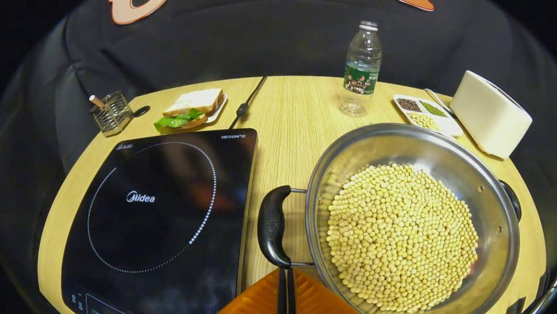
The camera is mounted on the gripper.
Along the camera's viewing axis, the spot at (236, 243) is 6 inches out.
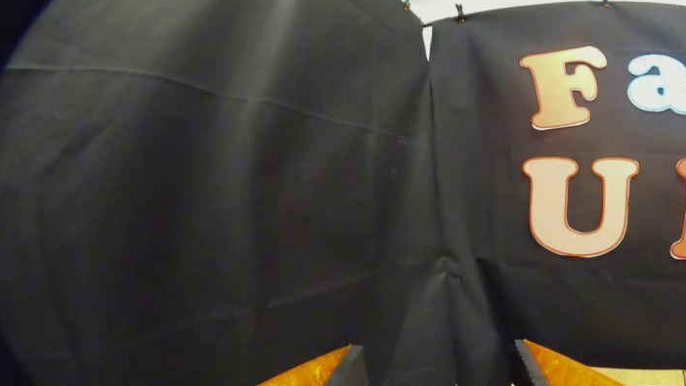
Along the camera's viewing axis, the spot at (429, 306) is 36 inches out.
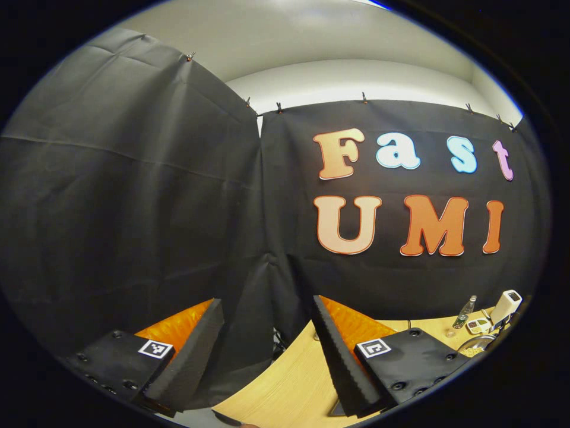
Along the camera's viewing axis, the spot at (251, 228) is 41 inches out.
